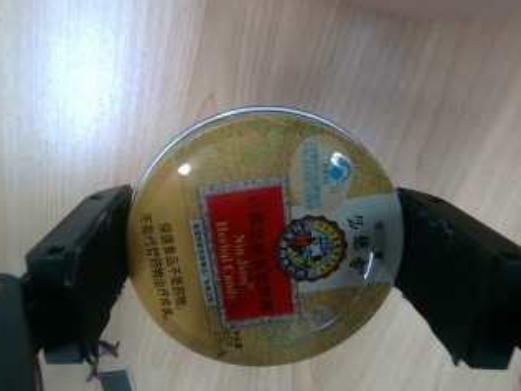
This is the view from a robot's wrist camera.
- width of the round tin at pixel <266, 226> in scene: 6.5 cm
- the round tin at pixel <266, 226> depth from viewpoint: 8.3 cm
